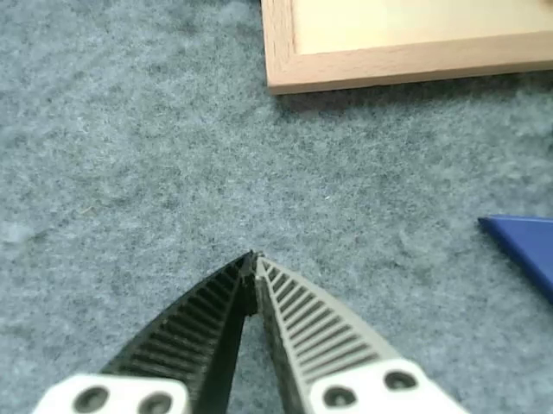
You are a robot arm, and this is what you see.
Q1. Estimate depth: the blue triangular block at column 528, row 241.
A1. about 4.6 inches

